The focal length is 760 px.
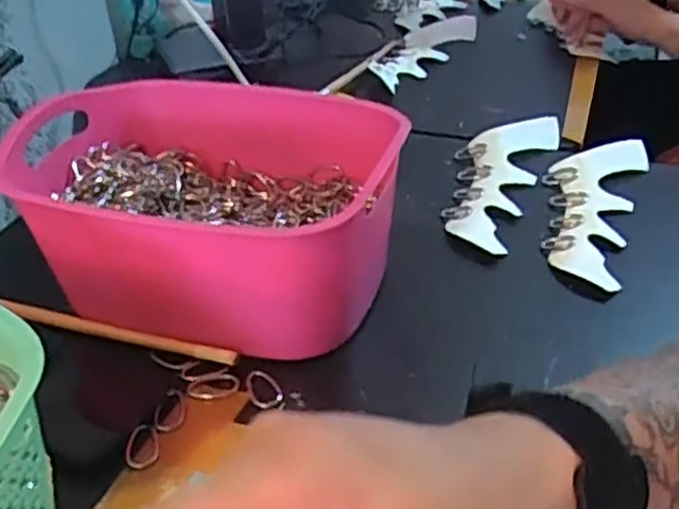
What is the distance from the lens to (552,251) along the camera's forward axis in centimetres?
61.3

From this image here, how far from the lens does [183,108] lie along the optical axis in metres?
0.650

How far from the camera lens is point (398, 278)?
59.9 cm

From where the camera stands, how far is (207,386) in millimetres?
516

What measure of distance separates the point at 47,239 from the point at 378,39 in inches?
27.64

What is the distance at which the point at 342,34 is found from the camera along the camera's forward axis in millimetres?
1080

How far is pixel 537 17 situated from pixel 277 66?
413mm

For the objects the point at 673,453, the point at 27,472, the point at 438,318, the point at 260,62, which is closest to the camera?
the point at 673,453

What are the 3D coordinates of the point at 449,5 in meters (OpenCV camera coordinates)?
(0.186, -0.422, 1.276)

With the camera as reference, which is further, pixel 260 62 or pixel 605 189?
pixel 260 62

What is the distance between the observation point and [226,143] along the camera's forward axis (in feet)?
2.158

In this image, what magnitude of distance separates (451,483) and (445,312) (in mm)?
370

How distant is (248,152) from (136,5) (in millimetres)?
509

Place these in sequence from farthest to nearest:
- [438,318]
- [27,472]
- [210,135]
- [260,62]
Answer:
[260,62] → [210,135] → [438,318] → [27,472]

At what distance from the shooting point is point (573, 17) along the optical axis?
3.389 ft

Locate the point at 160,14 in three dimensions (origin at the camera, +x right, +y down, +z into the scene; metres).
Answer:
(-0.250, -0.337, 1.078)

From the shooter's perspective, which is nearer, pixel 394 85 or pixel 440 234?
pixel 440 234

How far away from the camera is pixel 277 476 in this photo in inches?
7.61

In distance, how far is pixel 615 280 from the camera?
0.579 metres

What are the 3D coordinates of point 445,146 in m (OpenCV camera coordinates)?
(0.113, -0.116, 0.809)

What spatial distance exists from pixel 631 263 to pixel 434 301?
0.553 feet

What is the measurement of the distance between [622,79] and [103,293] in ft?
2.336

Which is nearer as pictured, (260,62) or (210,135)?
(210,135)
